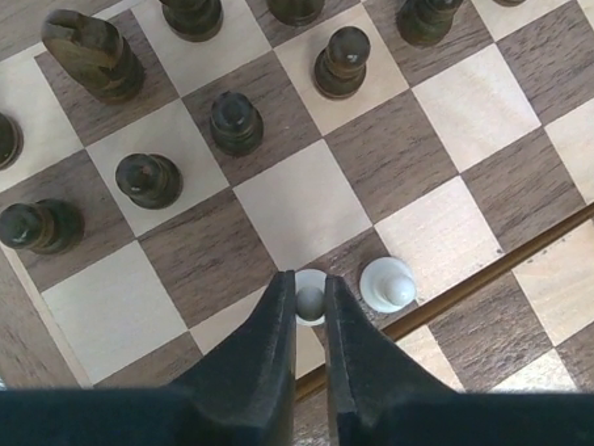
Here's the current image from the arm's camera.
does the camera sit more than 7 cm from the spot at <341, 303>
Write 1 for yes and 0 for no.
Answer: 1
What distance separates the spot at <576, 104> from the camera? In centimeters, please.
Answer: ~17.0 cm.
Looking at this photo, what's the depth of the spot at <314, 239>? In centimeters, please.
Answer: ~16.5 cm.
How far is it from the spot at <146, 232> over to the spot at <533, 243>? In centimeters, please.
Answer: ~11.6 cm.
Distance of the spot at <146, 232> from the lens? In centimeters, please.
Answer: ~16.3 cm.
